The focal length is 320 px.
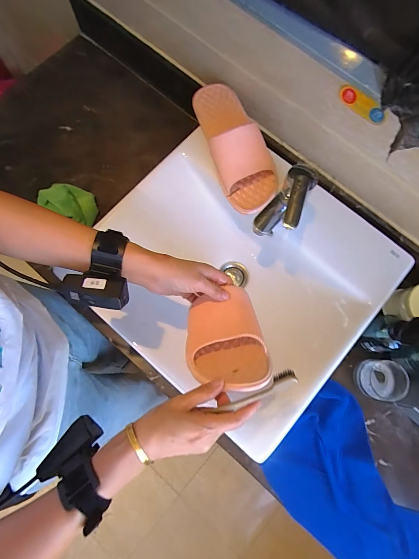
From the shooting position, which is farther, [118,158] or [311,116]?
[118,158]

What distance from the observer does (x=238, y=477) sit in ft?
4.00

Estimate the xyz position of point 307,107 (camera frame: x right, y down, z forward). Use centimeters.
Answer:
(16.5, -29.1, 54.7)

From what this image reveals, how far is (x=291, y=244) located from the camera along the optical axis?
0.59m

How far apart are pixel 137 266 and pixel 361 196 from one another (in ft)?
1.50

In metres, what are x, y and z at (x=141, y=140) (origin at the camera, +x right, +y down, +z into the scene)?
(-0.155, -0.319, 0.743)

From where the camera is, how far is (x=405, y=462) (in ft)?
1.99

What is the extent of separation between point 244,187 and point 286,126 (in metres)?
0.15

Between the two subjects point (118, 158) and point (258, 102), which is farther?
point (118, 158)

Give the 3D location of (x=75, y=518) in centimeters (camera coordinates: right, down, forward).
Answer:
(-12.4, 22.1, 30.0)

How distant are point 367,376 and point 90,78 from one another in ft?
3.03

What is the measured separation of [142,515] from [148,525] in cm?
3.9

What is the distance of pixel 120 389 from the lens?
643mm

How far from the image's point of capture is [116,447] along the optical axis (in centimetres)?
32.8

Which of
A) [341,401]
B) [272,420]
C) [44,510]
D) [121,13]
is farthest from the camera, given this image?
[121,13]

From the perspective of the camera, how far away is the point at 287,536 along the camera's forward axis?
117.9cm

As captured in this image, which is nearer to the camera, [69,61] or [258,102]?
[258,102]

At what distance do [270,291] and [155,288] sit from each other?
0.954 ft

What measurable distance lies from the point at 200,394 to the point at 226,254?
362mm

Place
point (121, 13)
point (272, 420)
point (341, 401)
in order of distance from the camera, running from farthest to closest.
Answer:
1. point (121, 13)
2. point (341, 401)
3. point (272, 420)

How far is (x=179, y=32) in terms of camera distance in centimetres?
61.6

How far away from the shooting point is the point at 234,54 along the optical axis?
557 millimetres

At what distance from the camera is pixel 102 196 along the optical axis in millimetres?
721
